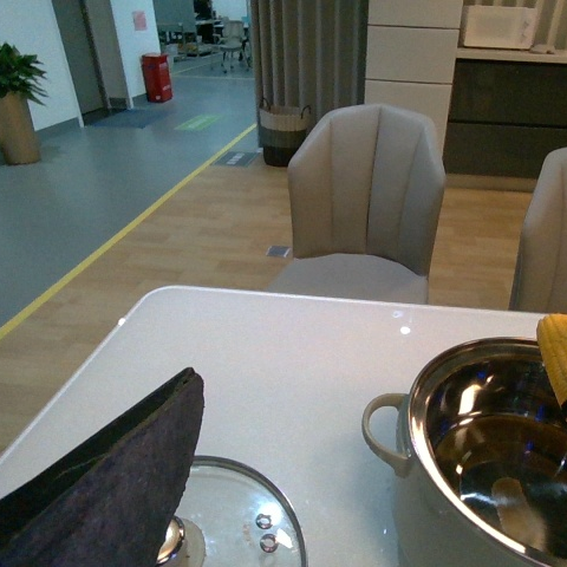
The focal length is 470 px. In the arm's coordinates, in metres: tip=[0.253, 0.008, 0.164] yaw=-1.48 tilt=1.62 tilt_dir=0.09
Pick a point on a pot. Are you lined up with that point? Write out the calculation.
Pot: pixel (419, 520)
Spot straight below the gripper: below the image
Error right in the image ≈ 0.054 m
Error up in the image ≈ 0.166 m
Image right, in the arm's axes = (cos(yaw), sin(yaw)) = (cos(-1.48), sin(-1.48)) = (0.091, -0.996)
Image up, in the arm's axes = (-sin(yaw), cos(yaw)) = (0.996, 0.091)
Move = error right * image right + error up * image up = 0.054 * (0.091, -0.996) + 0.166 * (0.996, 0.091) = (0.170, -0.039) m
Goal = tip + move = (0.253, 0.008) + (0.170, -0.039) = (0.423, -0.031) m
Distance to move = sqrt(0.170^2 + (-0.039)^2) = 0.174 m
Lined up (within 0.02 m)? 0.174 >= 0.02, so no
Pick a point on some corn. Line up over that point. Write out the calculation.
Corn: pixel (566, 354)
Spot straight below the gripper: below the image
Error right in the image ≈ 0.159 m
Error up in the image ≈ 0.211 m
Image right, in the arm's axes = (cos(yaw), sin(yaw)) = (cos(-1.48), sin(-1.48)) = (0.091, -0.996)
Image up, in the arm's axes = (-sin(yaw), cos(yaw)) = (0.996, 0.091)
Move = error right * image right + error up * image up = 0.159 * (0.091, -0.996) + 0.211 * (0.996, 0.091) = (0.225, -0.139) m
Goal = tip + move = (0.253, 0.008) + (0.225, -0.139) = (0.478, -0.131) m
Distance to move = sqrt(0.225^2 + (-0.139)^2) = 0.264 m
Lined up before moving (within 0.02 m)? 0.264 >= 0.02, so no
